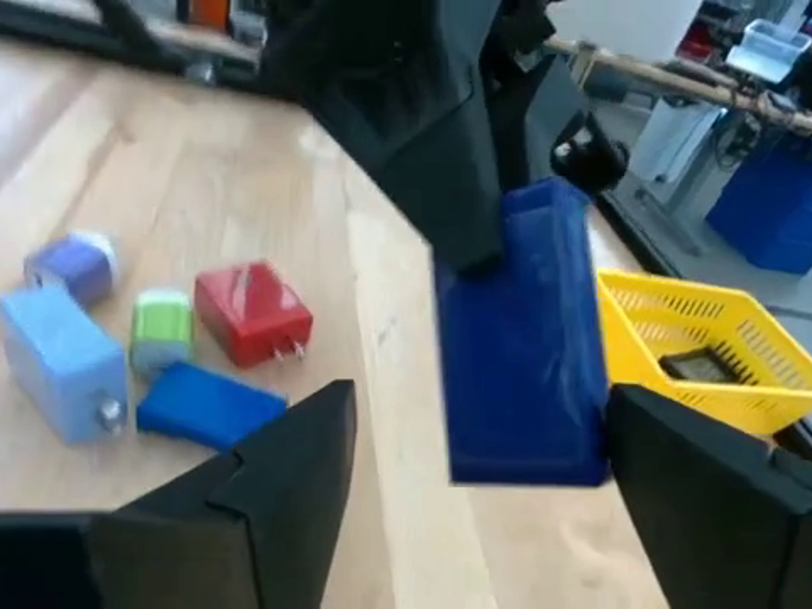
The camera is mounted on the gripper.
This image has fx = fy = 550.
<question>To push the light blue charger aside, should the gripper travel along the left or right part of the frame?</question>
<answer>Left.</answer>
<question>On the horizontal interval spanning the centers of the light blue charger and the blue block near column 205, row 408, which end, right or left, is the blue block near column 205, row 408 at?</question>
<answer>Right.</answer>
